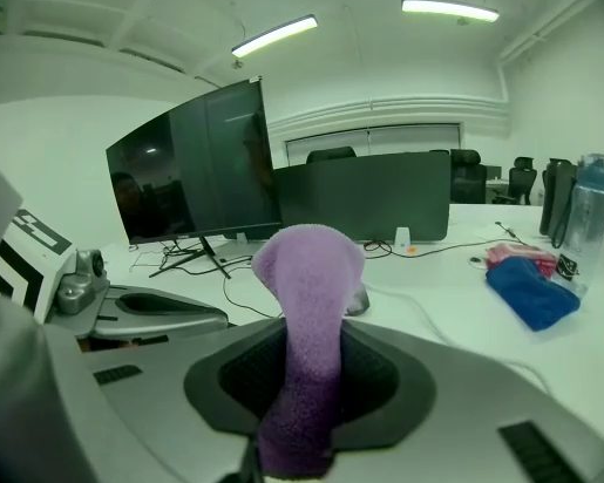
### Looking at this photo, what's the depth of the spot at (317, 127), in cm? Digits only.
294.9

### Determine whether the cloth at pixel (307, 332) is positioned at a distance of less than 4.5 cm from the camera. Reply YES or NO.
NO

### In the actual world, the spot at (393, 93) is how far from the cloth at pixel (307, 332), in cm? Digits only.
345.2

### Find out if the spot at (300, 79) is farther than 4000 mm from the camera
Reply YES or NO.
NO

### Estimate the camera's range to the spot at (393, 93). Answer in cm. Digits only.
208.9

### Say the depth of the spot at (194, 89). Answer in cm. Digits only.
231.2

